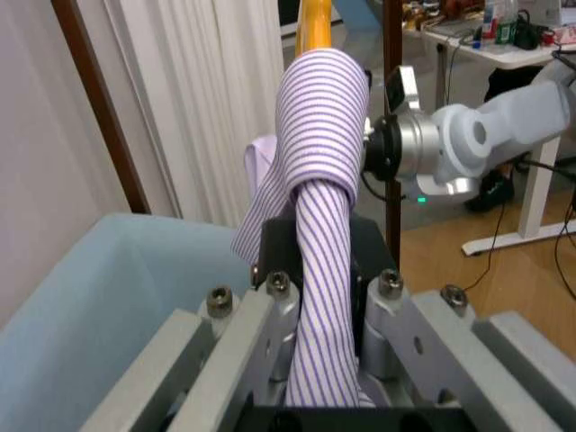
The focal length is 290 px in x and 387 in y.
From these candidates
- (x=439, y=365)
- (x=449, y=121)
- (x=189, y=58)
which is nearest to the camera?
(x=439, y=365)

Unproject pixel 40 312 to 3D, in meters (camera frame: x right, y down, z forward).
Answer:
(-0.415, 0.120, 0.492)

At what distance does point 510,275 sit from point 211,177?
4.335 feet

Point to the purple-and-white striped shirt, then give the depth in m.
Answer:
(319, 134), 0.113 m

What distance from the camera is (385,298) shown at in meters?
0.095

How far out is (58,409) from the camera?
44.8 cm

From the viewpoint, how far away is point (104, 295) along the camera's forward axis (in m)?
0.576

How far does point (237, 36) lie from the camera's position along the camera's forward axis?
0.991 m

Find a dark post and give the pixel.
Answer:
(391,63)

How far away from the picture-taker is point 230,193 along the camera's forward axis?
3.830ft

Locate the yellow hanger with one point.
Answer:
(314,23)

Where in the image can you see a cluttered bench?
(509,46)

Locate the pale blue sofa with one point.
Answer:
(107, 306)

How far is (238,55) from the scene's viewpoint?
1.011 m

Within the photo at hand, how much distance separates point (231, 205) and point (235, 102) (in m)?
0.309

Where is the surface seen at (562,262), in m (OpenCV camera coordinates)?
(1.211, 0.144, 1.273)

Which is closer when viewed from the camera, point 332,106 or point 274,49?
point 332,106

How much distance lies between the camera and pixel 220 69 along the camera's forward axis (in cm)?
100.7

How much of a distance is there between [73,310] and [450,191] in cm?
63.2

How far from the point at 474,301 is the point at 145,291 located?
1.261 meters

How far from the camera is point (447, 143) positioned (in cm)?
38.1

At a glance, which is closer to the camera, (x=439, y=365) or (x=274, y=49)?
(x=439, y=365)
